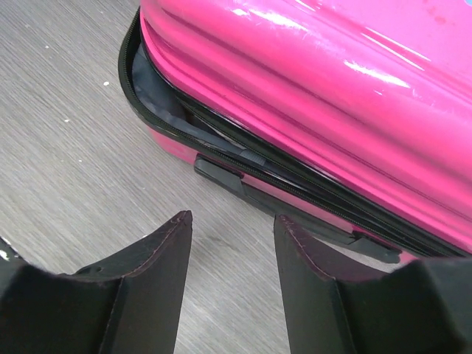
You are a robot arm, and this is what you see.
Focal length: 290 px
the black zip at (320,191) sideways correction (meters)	0.071 to the right
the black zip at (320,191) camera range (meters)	0.238
